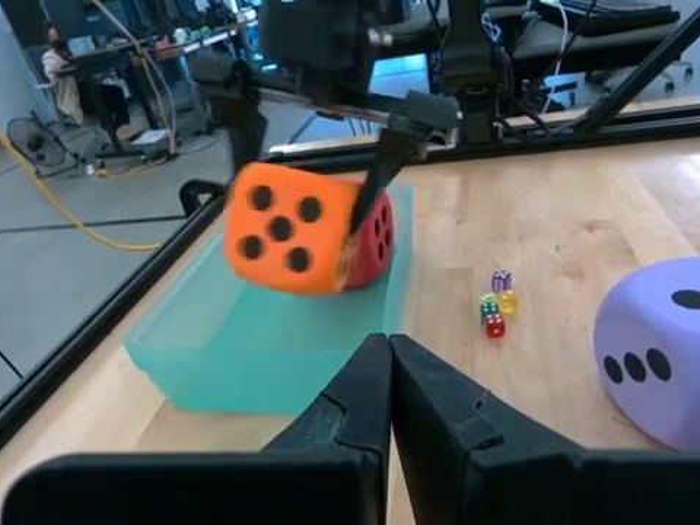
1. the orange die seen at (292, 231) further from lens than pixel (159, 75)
no
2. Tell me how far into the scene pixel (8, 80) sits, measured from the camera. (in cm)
435.3 cm
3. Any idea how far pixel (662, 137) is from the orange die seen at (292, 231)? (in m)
0.527 m
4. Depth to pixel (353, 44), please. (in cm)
28.1 cm
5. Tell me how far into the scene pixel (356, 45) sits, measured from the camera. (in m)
0.285 m
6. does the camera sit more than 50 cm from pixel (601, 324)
no
